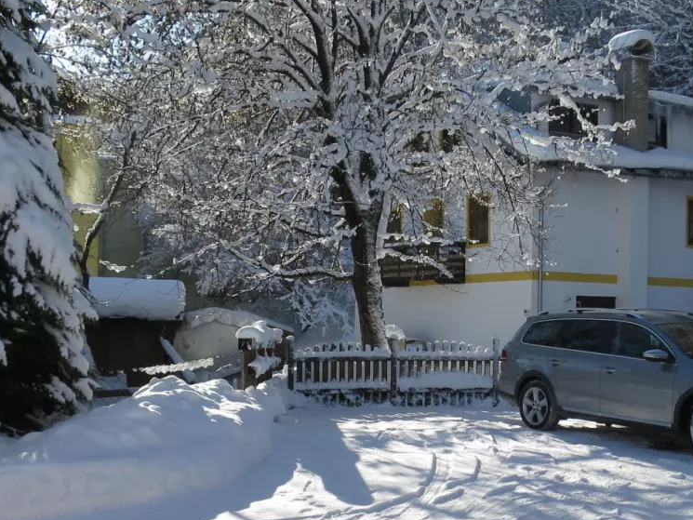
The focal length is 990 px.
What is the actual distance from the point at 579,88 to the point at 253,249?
56.3 ft

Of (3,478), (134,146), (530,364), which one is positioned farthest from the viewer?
(134,146)

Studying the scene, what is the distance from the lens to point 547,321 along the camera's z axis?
46.6ft

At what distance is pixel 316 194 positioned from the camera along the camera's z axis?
1985 centimetres

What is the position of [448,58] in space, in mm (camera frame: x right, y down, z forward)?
(2009, -3877, 19639)

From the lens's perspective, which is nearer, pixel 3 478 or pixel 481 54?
pixel 3 478

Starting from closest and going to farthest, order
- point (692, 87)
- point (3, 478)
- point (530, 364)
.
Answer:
point (3, 478) → point (530, 364) → point (692, 87)

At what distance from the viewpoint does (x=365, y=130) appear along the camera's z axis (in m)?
19.1

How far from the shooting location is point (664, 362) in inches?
461

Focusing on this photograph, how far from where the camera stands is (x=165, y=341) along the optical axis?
33.0 m

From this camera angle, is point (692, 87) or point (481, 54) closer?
point (481, 54)

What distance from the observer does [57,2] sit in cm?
1997

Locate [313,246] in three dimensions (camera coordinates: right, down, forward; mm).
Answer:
(-1043, -391, 33124)

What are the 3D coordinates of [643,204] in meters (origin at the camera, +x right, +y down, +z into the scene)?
(9.15, -1.71, 30.29)

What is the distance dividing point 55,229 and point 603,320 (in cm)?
706

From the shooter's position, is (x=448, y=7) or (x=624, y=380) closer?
(x=624, y=380)

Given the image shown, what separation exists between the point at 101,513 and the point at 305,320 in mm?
30799

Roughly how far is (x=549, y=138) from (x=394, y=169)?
515 centimetres

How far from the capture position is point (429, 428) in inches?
577

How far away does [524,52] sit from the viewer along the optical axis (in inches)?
780

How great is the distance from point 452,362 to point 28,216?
10821 mm

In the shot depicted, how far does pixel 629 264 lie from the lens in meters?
30.0

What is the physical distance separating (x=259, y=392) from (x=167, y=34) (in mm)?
7339
